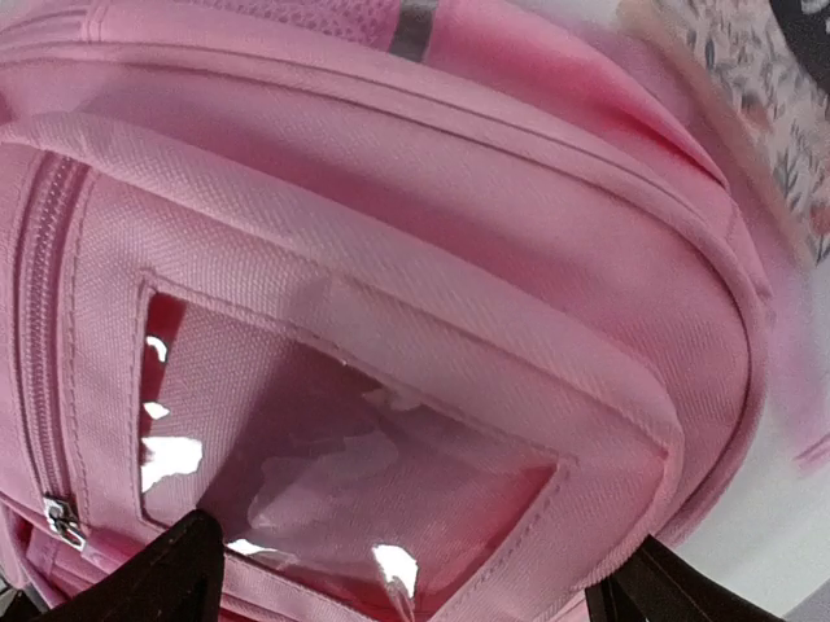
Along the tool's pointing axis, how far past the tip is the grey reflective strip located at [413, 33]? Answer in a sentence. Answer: Looking down the gripper's axis, the fingertips are behind the grey reflective strip located at [413, 33] by 70 mm.
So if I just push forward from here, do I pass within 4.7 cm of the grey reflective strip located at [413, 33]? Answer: No.
